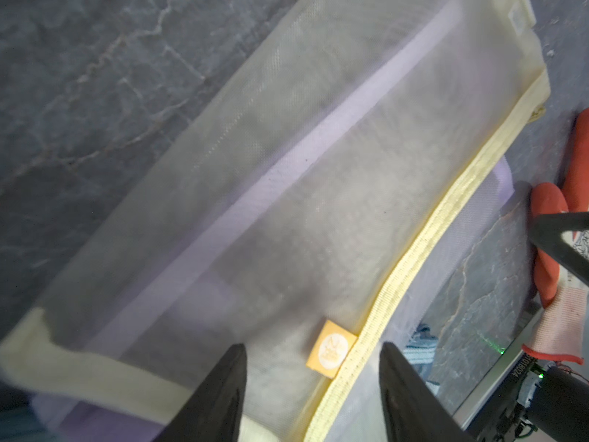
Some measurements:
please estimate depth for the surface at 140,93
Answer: 78 millimetres.
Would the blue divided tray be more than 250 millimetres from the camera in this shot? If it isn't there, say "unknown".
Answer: unknown
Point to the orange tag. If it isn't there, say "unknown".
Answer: 331,349
